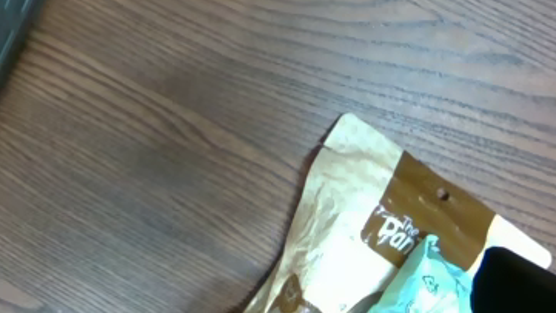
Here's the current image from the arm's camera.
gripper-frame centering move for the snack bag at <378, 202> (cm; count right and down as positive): [9.5, 12.3]
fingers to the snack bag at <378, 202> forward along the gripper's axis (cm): 17.8
